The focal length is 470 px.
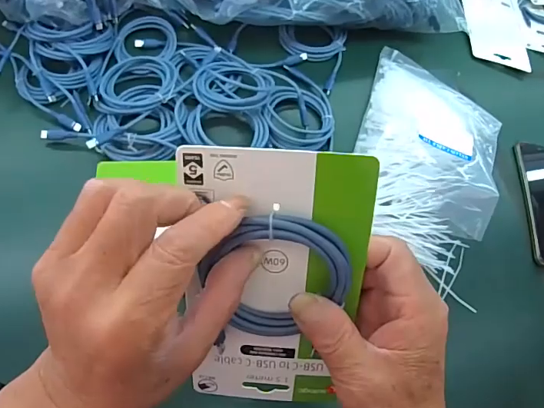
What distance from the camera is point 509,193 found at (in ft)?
1.662

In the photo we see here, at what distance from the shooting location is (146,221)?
7.80 inches

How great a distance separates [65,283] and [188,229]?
6.1 cm

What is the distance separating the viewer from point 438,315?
23.5 centimetres

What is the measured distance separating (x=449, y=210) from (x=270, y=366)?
0.876 ft

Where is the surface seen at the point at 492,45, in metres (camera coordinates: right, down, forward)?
(0.326, -0.234, 0.612)

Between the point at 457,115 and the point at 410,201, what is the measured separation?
12.7 cm

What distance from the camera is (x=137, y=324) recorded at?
18.1 centimetres

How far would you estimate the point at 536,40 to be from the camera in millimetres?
648

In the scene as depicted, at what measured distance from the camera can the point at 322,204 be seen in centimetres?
23.3

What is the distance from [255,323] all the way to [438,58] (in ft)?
1.604

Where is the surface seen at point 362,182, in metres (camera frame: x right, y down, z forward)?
(0.044, -0.010, 0.228)

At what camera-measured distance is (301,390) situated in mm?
301

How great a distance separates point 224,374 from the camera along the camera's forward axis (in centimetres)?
29.7

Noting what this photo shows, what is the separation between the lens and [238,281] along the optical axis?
233mm

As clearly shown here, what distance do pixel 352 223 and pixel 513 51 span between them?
21.40 inches

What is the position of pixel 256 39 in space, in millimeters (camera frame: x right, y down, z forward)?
(-17, -211, 579)
